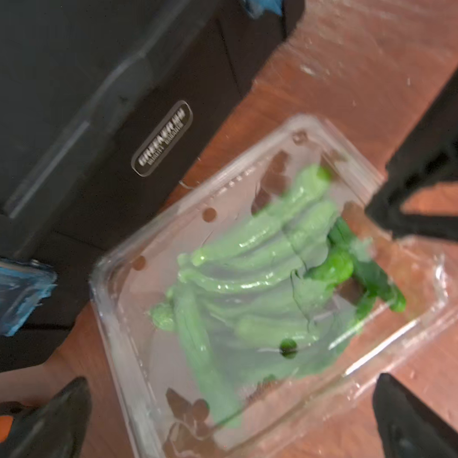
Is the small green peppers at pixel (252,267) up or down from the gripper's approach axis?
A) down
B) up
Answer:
A)
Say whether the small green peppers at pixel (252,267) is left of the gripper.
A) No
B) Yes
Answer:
A)
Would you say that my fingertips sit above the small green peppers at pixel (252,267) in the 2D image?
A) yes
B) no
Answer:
B)
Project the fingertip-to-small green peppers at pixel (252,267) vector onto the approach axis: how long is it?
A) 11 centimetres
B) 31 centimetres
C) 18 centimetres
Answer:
A)
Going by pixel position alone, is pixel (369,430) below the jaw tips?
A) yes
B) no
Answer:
A)
